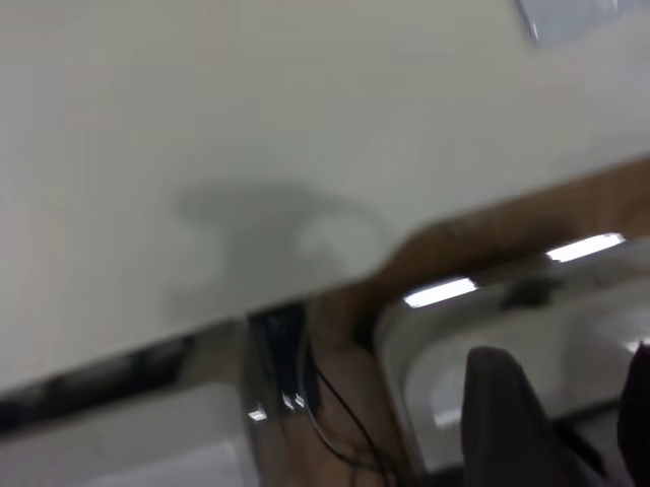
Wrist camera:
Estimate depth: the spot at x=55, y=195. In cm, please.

The camera is 44.1 centimetres from the spot at x=55, y=195.

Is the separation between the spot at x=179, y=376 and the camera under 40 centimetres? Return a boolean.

false

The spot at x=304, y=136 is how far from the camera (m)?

Its depth is about 0.452 metres.

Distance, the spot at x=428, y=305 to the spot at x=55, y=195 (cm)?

Around 60.5 centimetres.

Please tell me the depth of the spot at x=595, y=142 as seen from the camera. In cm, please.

47.1 centimetres.

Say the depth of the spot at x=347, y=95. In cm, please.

Looks like 45.2 centimetres.

